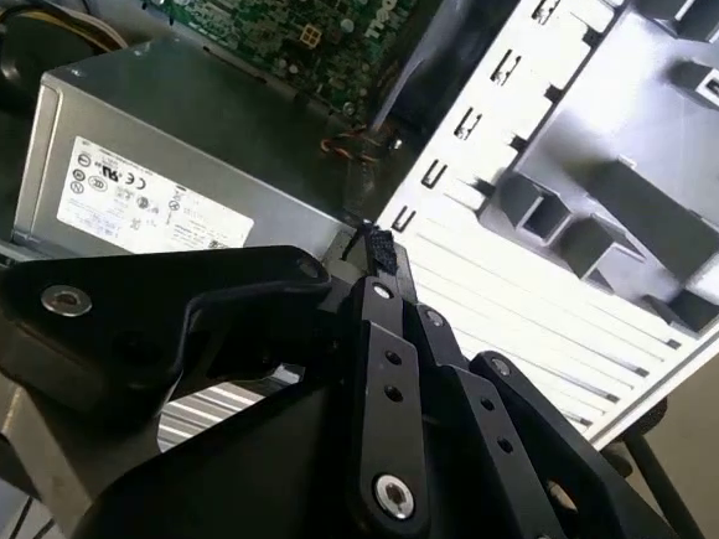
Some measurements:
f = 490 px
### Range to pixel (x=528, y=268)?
16 inches

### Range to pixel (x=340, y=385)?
3 inches

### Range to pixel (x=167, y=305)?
3 inches

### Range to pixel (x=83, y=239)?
9 inches

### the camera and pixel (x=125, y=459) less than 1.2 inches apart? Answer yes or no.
no

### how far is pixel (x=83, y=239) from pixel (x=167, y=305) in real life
7 inches

